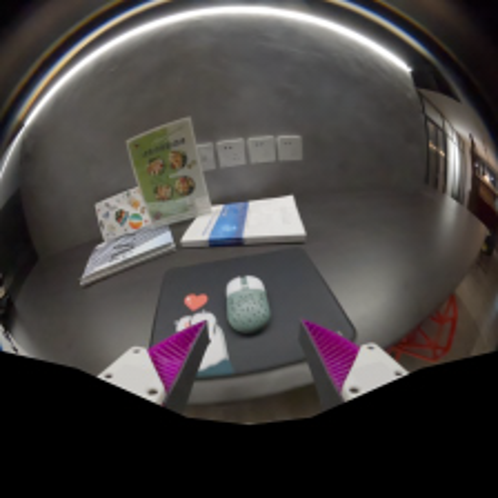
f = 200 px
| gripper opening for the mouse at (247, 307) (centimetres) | 5.7 |
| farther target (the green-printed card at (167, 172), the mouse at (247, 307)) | green-printed card |
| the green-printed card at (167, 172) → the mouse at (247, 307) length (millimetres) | 467 |
